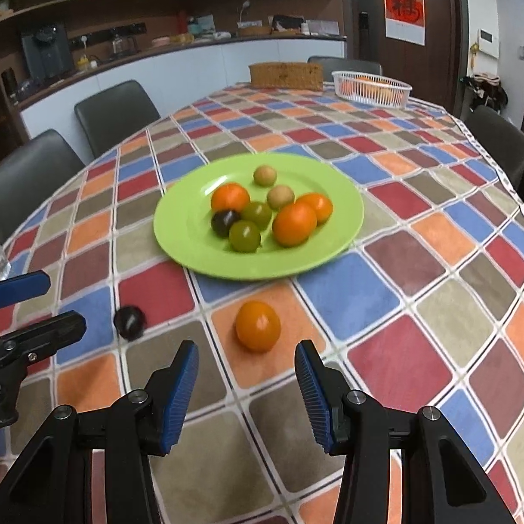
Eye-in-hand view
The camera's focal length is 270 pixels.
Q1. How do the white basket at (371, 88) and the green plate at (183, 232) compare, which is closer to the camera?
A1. The green plate

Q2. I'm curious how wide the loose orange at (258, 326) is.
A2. 3.1cm

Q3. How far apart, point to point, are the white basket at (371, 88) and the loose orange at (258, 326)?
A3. 77.2cm

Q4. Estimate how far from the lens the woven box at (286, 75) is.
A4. 70.8cm

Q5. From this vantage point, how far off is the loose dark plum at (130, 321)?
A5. 18.4cm

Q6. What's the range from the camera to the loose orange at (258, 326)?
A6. 16.6cm

